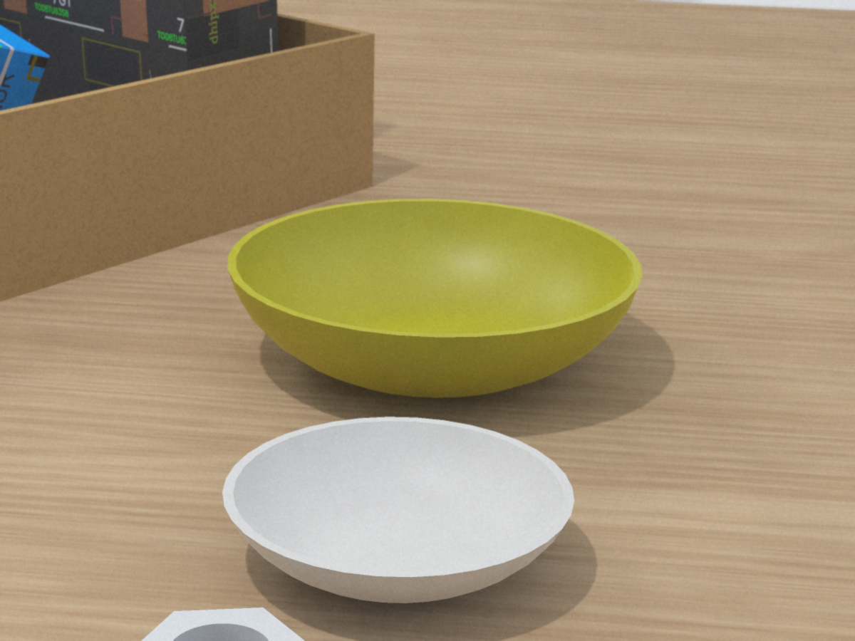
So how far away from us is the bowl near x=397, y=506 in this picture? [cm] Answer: 53.0
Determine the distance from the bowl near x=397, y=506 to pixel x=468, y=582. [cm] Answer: 7.2
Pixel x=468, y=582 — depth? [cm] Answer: 46.2
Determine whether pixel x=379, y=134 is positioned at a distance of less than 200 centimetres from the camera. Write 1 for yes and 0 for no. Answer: 1
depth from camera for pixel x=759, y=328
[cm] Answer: 68.7
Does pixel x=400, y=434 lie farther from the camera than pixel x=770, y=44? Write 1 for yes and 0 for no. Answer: 0
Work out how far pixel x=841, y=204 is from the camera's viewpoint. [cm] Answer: 84.2
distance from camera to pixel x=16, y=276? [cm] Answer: 69.7
